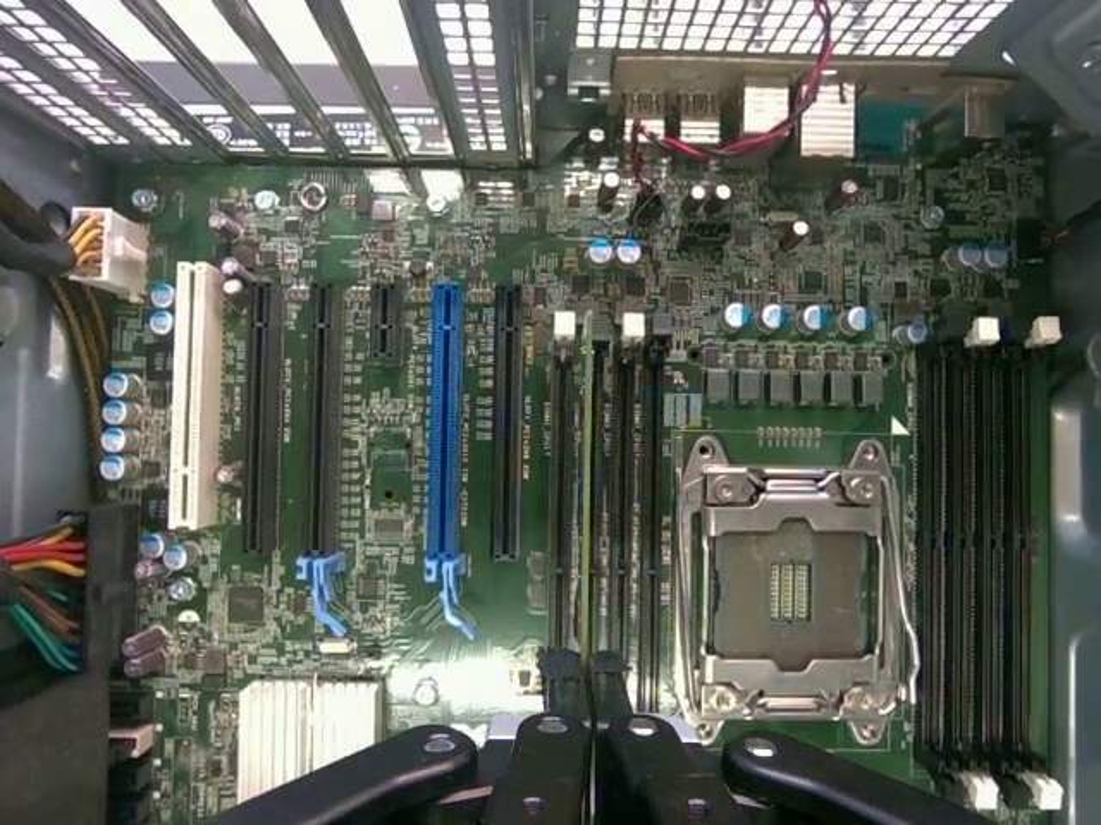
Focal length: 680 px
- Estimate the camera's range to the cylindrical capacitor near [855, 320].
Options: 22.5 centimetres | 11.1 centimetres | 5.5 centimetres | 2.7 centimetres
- 22.5 centimetres
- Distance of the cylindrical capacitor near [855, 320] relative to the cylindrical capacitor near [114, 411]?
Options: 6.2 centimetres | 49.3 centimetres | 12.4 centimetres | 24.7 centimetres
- 24.7 centimetres
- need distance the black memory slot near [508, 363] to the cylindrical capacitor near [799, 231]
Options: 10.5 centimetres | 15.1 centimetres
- 10.5 centimetres
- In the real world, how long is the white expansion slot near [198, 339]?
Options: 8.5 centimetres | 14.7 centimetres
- 8.5 centimetres
